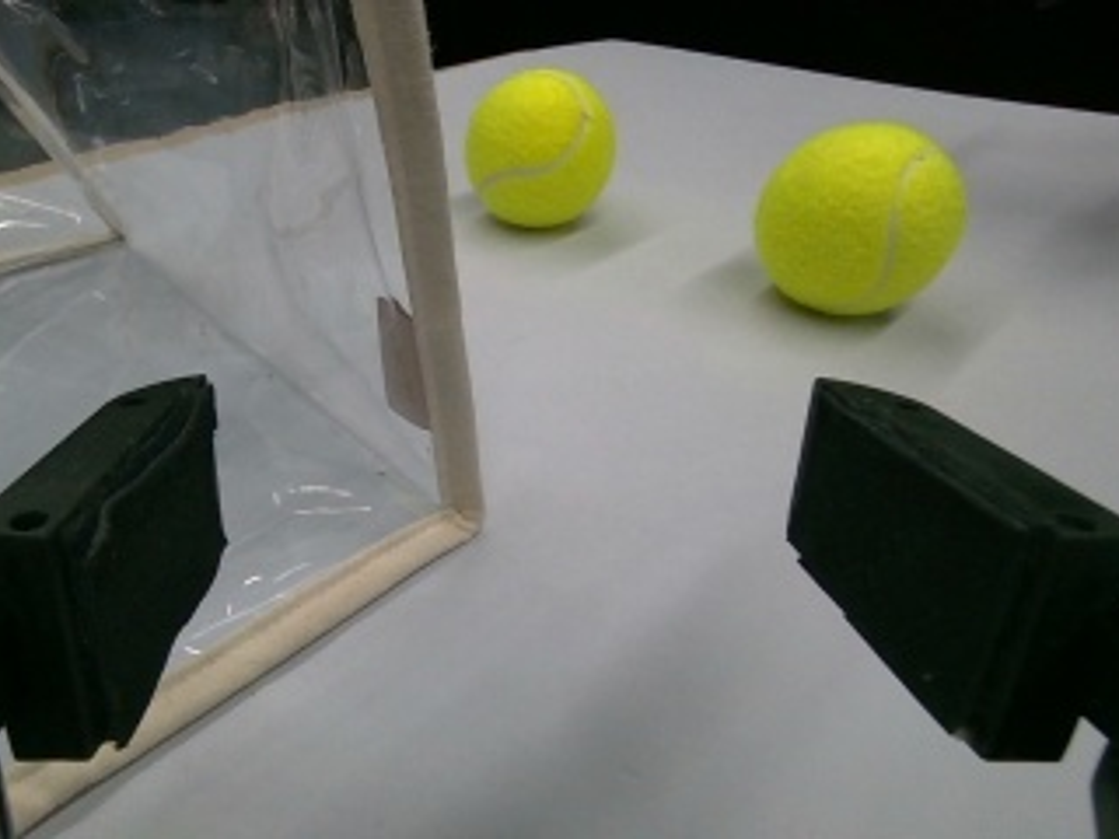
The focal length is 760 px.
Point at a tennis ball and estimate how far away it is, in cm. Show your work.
Position in the image: (865, 204)
Endpoints: (861, 124), (861, 312)
Span in pixels = 312 − 124 = 188 px
Physical span ≈ 6.3 cm
Depth = focal length × physical span / span in pixels = 760 × 6.3 / 188 = 25.5 cm
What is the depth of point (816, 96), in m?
0.536
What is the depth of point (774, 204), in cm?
26.6
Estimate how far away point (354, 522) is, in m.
0.200
